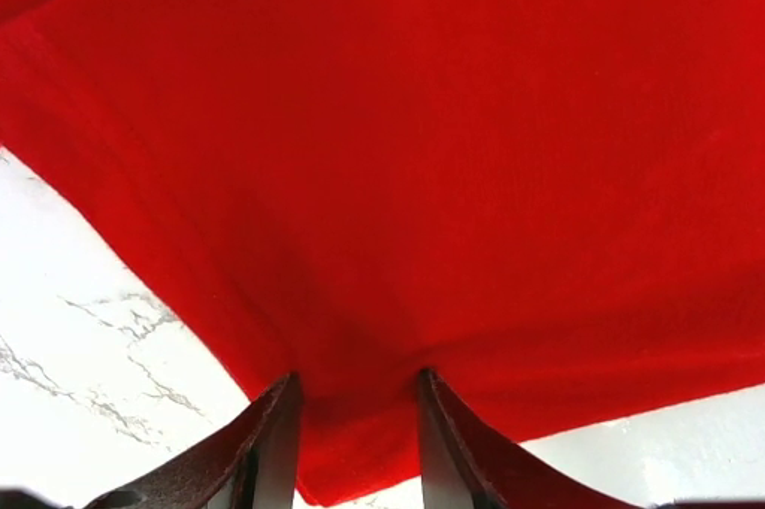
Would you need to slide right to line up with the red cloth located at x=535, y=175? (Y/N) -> Y
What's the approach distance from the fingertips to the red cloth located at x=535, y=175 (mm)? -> 16
